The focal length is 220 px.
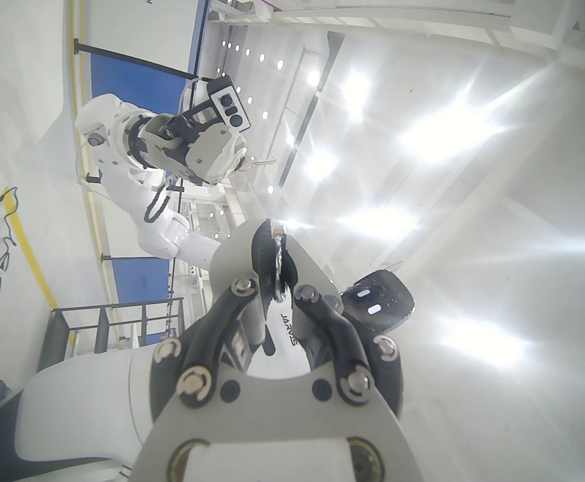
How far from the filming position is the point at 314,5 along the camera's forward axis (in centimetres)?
393.7

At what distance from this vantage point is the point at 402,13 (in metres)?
2.56

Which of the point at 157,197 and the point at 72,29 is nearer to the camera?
the point at 157,197

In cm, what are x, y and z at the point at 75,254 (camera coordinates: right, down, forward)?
(-241.1, 15.6, 240.2)

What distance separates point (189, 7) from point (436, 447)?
606.2cm

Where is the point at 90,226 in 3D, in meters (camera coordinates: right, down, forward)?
(-2.666, -0.197, 2.884)

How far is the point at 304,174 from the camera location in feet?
16.65

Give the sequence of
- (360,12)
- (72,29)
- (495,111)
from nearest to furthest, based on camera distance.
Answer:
(72,29), (495,111), (360,12)

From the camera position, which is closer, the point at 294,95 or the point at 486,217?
the point at 486,217

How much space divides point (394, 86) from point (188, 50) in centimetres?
283.6

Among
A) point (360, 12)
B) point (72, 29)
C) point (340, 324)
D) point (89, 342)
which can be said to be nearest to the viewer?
point (340, 324)

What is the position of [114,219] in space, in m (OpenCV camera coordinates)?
(-2.544, -0.326, 3.194)

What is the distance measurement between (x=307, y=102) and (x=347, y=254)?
11.399 feet

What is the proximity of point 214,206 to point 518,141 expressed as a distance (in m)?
7.00

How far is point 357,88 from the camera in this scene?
3.70 meters

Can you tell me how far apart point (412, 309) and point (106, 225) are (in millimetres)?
4038

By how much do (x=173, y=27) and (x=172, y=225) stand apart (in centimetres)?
275.1

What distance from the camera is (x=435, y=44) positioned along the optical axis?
2.59m

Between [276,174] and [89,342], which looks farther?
[276,174]

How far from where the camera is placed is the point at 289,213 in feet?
18.52

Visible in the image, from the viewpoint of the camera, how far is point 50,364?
5.188 feet

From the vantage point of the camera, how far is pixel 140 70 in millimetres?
2212

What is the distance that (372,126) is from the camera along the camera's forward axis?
3532mm
